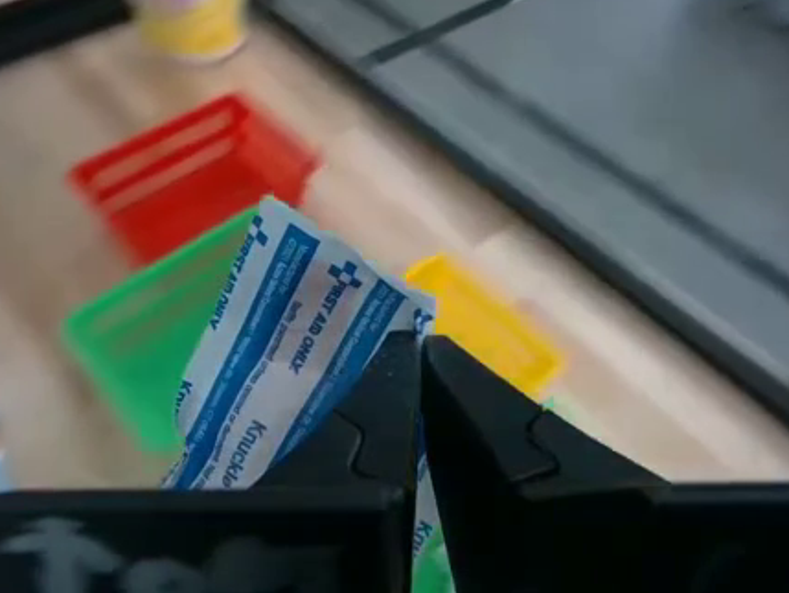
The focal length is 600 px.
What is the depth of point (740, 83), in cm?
220.3
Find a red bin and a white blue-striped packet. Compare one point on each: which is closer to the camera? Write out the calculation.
Red bin: at (166, 185), depth ≈ 49.4 cm
White blue-striped packet: at (309, 310), depth ≈ 12.0 cm
Compare the depths: 12.0 < 49.4
Closer: white blue-striped packet
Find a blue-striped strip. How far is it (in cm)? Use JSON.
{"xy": [297, 247], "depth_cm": 12.2}
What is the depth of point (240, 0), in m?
0.601
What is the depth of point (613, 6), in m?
2.440
